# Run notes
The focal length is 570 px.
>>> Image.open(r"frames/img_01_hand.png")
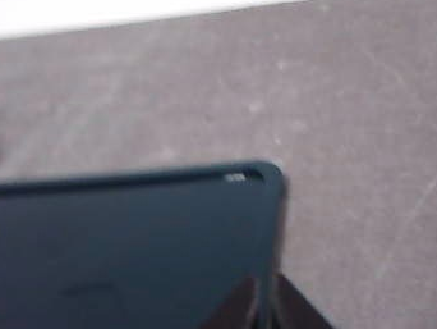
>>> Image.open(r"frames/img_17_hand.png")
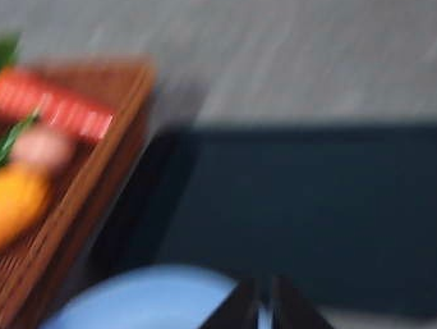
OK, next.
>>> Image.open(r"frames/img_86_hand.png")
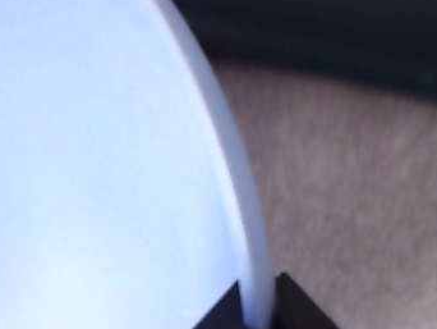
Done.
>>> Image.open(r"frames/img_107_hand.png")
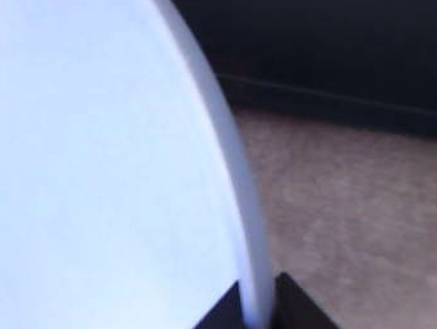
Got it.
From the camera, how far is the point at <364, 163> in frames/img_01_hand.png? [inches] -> 15.3
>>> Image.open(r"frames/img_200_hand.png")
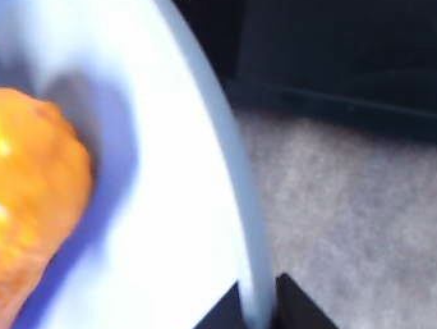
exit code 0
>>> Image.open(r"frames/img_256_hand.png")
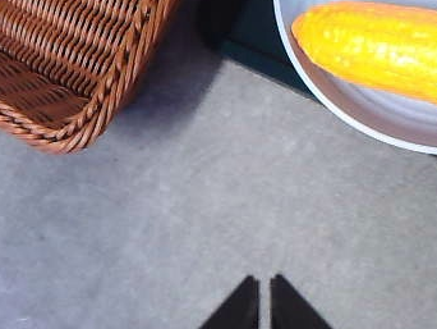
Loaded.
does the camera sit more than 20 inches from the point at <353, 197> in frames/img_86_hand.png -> No.
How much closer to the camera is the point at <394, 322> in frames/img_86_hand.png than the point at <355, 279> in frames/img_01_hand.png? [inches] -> 2.8
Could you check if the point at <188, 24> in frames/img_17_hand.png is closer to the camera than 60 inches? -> Yes.
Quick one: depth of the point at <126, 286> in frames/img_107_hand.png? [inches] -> 6.0
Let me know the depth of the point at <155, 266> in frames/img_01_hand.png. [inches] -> 13.3
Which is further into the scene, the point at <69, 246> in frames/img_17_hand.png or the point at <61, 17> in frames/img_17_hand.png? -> point at <61, 17> in frames/img_17_hand.png
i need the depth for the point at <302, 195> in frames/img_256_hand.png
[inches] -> 12.7
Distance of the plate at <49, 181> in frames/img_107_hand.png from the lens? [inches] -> 6.7
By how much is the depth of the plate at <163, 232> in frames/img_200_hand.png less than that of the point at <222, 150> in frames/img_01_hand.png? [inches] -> 11.8
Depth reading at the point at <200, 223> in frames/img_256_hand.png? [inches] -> 13.5
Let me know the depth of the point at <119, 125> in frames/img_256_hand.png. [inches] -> 14.8
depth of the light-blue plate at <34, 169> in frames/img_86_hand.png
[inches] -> 7.0
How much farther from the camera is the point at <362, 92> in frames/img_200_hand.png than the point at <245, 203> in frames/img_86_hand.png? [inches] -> 5.4
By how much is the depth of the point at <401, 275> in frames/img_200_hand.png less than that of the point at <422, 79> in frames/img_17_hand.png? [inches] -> 9.7
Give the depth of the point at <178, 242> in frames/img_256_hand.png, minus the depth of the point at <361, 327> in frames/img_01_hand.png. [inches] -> 2.9
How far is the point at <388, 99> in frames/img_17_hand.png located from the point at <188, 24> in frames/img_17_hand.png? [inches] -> 11.1
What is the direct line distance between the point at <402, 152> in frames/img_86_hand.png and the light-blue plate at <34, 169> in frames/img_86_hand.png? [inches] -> 5.7
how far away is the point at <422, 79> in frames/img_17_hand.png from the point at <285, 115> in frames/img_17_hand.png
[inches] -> 4.6
